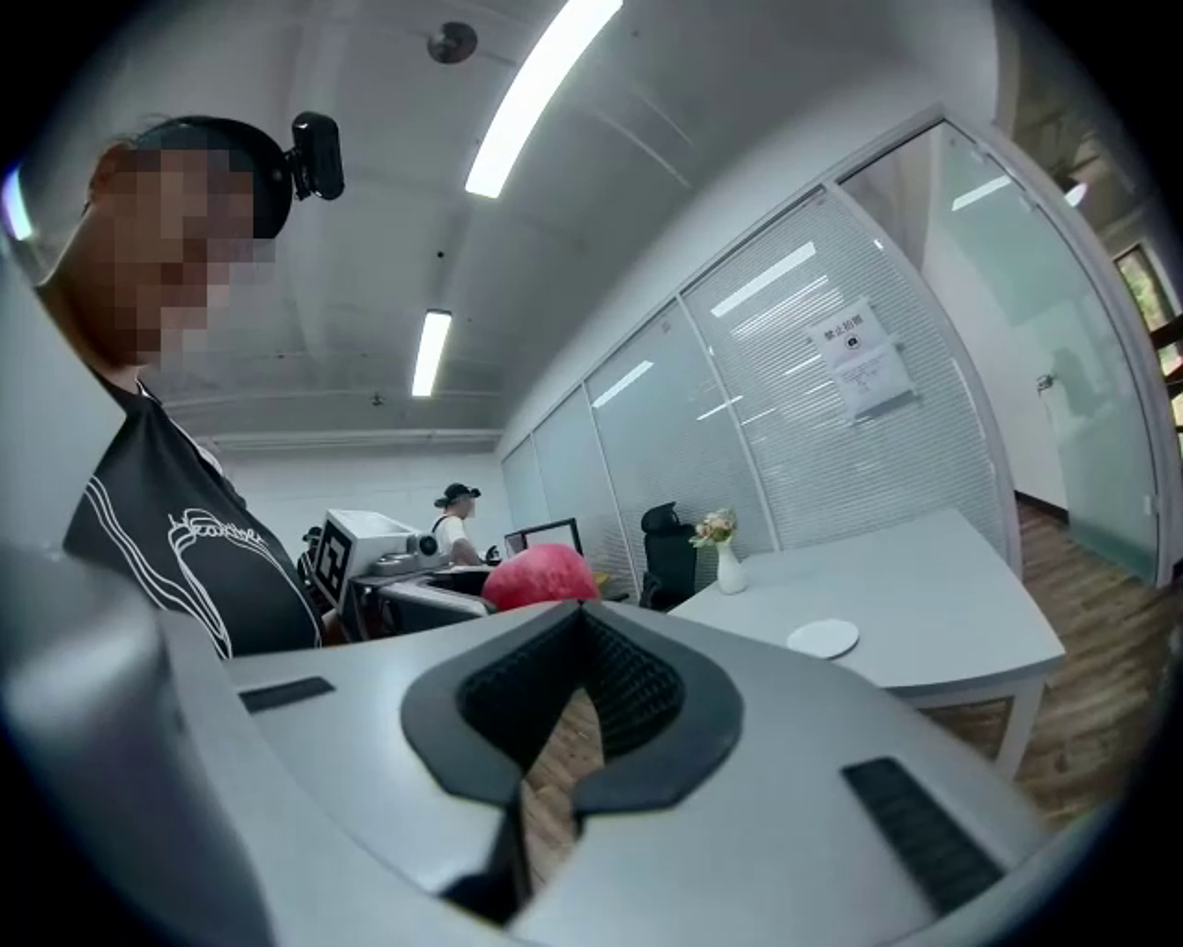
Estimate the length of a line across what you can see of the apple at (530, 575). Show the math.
Actual size ≈ 6.5 cm
Endpoints: (485, 581), (588, 569)
Apparent size = sqrt((588 - 485)^2 + (581 - 569)^2) = 104 px
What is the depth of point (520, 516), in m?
3.928
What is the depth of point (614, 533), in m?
2.336
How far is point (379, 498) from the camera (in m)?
3.304
